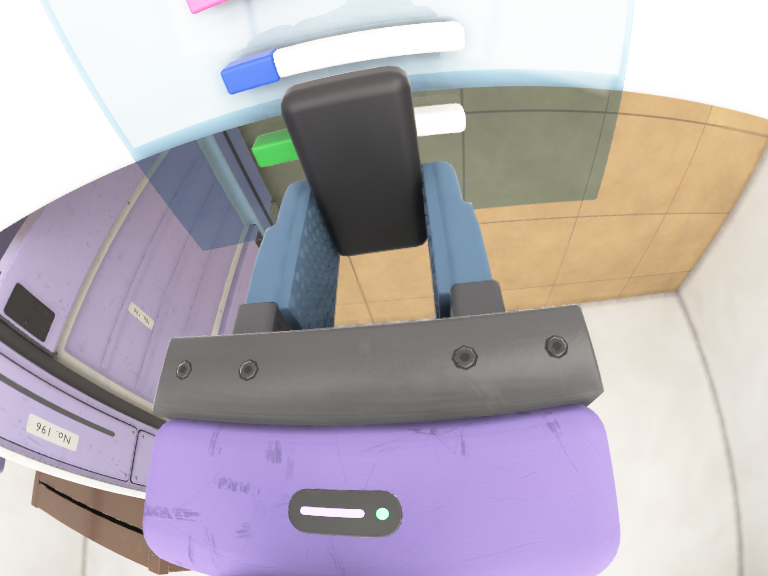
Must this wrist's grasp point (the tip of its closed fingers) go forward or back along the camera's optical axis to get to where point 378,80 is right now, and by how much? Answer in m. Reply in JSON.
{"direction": "back", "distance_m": 0.049}

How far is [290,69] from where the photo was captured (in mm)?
127

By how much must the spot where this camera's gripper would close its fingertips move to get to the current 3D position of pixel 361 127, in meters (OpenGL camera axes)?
(-0.003, 0.014, 0.040)

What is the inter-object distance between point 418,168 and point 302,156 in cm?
3.5

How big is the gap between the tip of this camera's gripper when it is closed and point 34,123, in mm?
241

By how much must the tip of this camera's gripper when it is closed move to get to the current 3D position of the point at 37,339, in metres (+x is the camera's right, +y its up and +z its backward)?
(-0.429, -0.093, -0.162)

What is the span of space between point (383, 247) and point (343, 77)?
2.48 inches

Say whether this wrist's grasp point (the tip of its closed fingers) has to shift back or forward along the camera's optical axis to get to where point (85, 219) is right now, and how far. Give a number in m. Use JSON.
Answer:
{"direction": "forward", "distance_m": 0.255}

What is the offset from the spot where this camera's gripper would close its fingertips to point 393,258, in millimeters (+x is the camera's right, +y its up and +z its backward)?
(41, 89, -1283)

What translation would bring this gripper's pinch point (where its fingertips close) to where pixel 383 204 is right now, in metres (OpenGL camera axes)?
(0.003, -0.002, 0.017)

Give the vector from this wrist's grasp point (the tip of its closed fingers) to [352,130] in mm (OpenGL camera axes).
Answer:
(-6, 14, 39)

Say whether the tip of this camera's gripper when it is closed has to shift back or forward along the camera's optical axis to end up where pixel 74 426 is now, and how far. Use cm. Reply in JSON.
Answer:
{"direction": "forward", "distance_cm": 19.3}

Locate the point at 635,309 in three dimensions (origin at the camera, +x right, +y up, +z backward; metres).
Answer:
(1.371, -0.117, -1.603)

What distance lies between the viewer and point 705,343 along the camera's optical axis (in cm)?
133.2

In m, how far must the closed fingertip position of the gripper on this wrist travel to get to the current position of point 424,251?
1.262

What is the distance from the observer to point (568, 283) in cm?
154.7

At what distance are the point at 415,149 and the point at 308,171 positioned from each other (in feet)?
0.105

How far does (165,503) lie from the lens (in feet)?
0.171

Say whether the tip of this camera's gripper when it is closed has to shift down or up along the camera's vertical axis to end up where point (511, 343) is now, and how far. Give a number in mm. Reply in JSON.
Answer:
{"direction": "down", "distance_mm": 39}

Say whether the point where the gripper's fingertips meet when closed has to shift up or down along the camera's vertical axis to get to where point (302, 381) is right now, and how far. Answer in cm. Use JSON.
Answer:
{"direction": "down", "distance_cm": 4.6}
